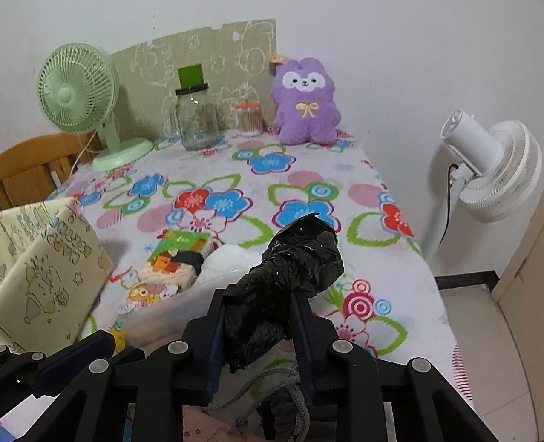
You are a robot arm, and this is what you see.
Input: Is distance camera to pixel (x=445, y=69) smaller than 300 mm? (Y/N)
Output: N
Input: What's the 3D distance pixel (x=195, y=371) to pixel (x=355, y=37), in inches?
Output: approximately 27.1 in
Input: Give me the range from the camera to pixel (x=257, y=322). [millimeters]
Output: approximately 107 mm
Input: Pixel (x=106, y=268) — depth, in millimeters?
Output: approximately 243 mm
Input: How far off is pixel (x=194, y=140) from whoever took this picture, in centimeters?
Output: approximately 52.4 cm
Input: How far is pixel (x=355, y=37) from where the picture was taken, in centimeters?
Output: approximately 49.5 cm
